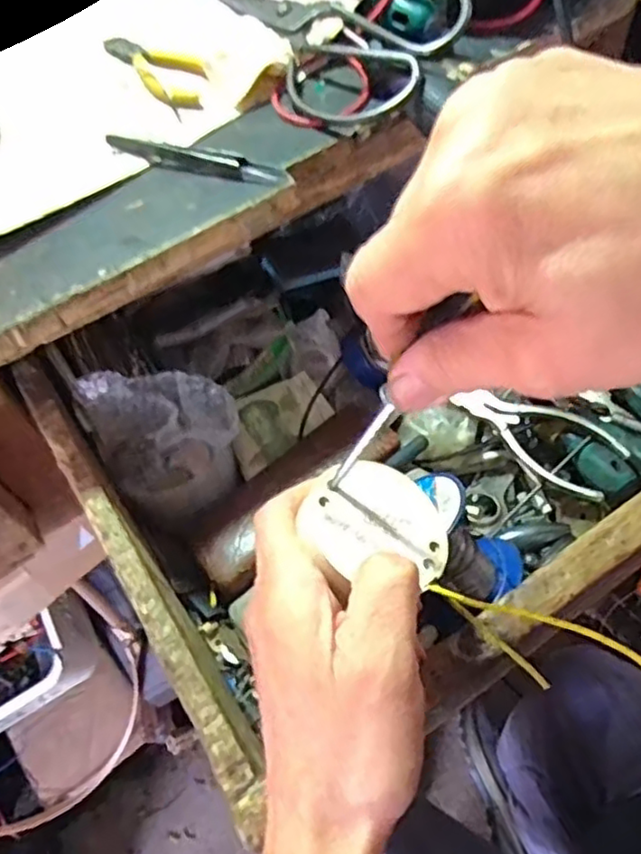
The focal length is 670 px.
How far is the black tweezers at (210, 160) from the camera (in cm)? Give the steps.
Opposite edges: (110, 146), (291, 177)
Actual span across the line of sight ~ 9.8 cm
Apparent span = sqrt((291 - 110)**2 + (177 - 146)**2) = 184 px
Distance from the camera = focal length * actual span / apparent span = 670 * 9.8 / 184 = 35.7 cm
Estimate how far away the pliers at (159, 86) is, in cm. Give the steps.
Opposite edges: (116, 38), (201, 110)
Actual span across the line of sight ~ 6.9 cm
Apparent span = sqrt((201 - 116)**2 + (110 - 38)**2) = 111 px
Distance from the camera = focal length * actual span / apparent span = 670 * 6.9 / 111 = 41.6 cm
